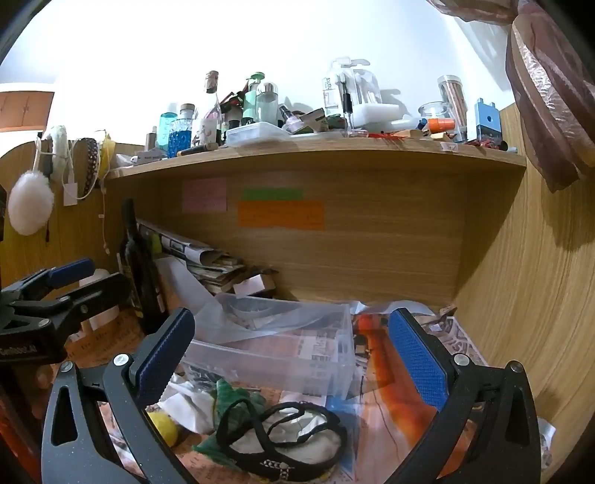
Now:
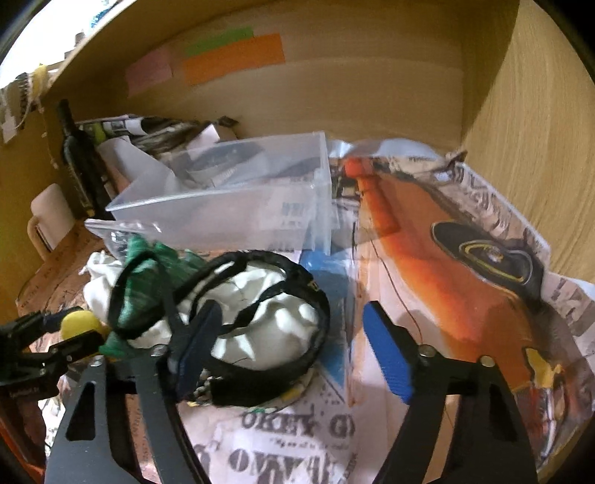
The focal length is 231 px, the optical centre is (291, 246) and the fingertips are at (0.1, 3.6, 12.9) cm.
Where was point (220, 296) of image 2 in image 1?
[284, 426]
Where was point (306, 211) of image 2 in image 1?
[329, 364]
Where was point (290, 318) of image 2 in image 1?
[327, 440]
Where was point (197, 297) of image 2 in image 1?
[272, 426]
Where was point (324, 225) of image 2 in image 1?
[345, 381]
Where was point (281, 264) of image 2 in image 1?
[323, 412]
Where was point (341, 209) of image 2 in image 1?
[354, 364]
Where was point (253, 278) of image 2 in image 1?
[304, 417]
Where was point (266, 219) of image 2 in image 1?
[299, 368]
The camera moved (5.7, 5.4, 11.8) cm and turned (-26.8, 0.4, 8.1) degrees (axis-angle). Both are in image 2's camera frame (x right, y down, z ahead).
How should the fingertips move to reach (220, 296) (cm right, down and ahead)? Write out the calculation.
Match in image 1: (284, 426)
Lens distortion: too large to triangulate
Depth: about 14.0 cm
Right of the camera: about -4.5 cm
Down from the camera: about 3.1 cm
From the fingertips = (right, down, depth) - fingertips = (-4.5, 3.1, 14.0) - (0.1, 3.6, 12.9) = (-4.6, -0.5, 1.1) cm
Between the fingers? maybe
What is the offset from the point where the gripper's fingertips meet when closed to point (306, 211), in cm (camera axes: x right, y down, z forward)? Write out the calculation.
Match in image 1: (329, 364)
Lens distortion: too large to triangulate
Depth: about 19.2 cm
Right of the camera = (x - centre x) * depth / focal length = (306 - 291) * 19.2 / 231 = 1.2 cm
Down from the camera = (y - centre y) * depth / focal length = (211 - 246) * 19.2 / 231 = -2.9 cm
From the fingertips = (right, down, depth) - fingertips = (1.2, -2.9, 19.2) - (0.1, 3.6, 12.9) = (1.1, -6.5, 6.3) cm
Between the fingers? no
